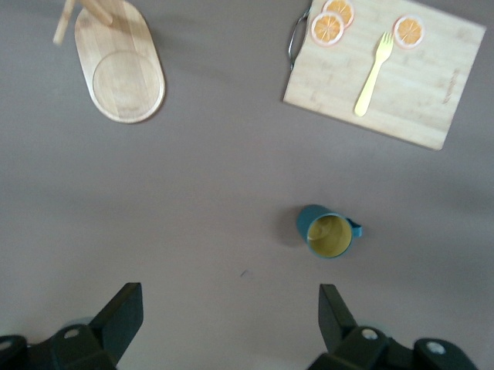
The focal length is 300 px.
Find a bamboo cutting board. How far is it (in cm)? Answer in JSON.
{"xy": [421, 82], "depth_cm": 56.9}
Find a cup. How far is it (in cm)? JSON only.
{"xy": [328, 233], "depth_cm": 58.0}
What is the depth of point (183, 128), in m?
0.571
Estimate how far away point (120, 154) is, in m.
0.571
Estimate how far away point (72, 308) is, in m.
0.609
